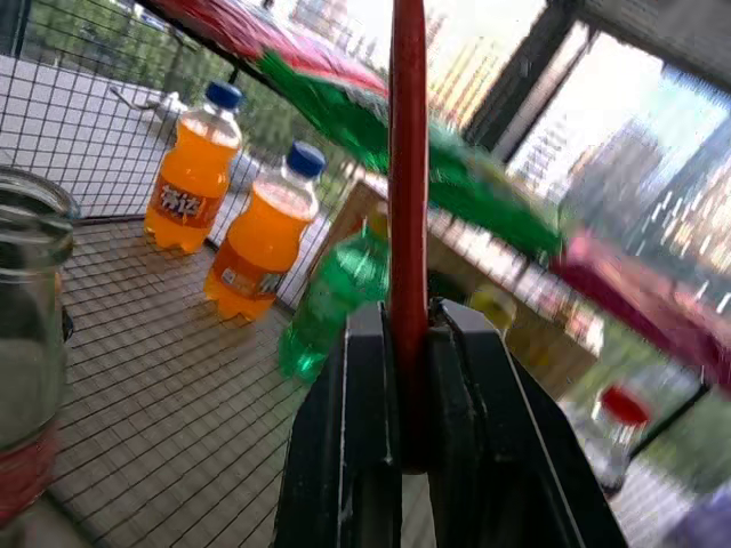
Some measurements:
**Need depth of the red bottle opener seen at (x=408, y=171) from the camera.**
Roughly 8.0 cm.

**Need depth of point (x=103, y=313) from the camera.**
Roughly 32.7 cm.

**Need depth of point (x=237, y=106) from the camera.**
Roughly 39.8 cm.

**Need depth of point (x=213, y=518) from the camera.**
Roughly 24.7 cm.

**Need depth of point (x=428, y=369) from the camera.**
Roughly 7.4 cm.

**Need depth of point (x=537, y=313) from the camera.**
Roughly 42.9 cm.

